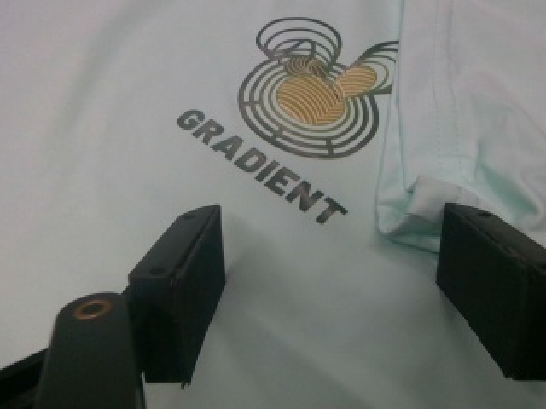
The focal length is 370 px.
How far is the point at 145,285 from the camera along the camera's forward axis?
0.214ft

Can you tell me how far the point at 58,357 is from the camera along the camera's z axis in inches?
2.11

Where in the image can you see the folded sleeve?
[480,161]

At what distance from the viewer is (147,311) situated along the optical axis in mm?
66

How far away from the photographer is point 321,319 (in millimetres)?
102

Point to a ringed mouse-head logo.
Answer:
[316, 96]

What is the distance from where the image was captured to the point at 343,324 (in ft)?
0.334
